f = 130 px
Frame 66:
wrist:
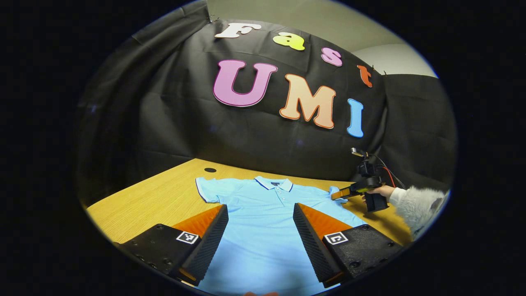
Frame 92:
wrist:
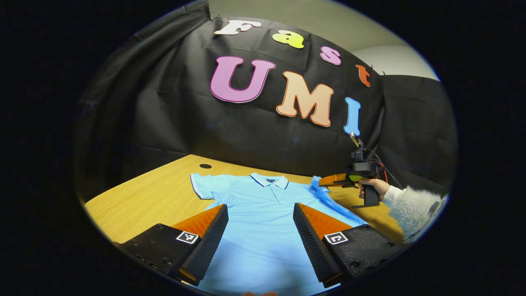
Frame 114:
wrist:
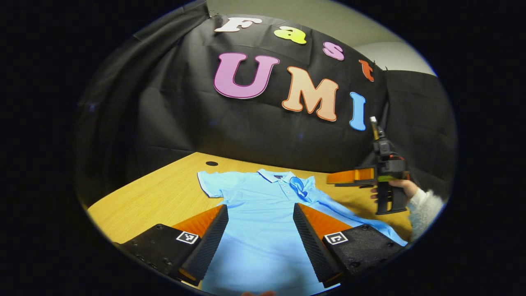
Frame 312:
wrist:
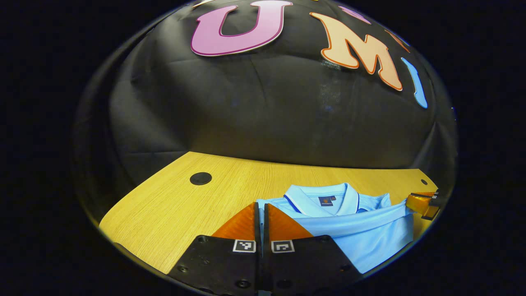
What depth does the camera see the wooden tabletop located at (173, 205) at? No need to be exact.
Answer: 17 centimetres
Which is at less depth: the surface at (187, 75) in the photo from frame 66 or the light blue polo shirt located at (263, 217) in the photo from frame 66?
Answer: the light blue polo shirt located at (263, 217) in the photo from frame 66
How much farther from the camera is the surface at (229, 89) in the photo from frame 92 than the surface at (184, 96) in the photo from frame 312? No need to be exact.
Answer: 28 centimetres
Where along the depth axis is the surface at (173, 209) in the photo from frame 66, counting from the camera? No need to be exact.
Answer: 21 centimetres
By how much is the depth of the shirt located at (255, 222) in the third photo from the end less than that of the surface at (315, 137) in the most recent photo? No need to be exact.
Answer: 7 centimetres
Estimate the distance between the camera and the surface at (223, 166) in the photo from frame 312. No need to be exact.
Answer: 32 centimetres
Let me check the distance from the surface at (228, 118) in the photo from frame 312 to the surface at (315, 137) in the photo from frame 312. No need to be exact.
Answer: 22 centimetres
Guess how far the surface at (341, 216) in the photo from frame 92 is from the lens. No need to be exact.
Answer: 27 centimetres
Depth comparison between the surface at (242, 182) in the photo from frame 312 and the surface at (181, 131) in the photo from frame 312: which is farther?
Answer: the surface at (181, 131) in the photo from frame 312
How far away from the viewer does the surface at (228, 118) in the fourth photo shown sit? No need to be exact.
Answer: 31 centimetres
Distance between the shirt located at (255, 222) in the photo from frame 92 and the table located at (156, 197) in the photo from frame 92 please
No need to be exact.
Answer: 24 centimetres
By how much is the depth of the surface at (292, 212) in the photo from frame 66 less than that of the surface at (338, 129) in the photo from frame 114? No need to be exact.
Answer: 34 centimetres
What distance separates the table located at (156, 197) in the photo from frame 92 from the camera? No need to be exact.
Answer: 21 centimetres
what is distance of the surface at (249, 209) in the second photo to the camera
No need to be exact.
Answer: 28 centimetres
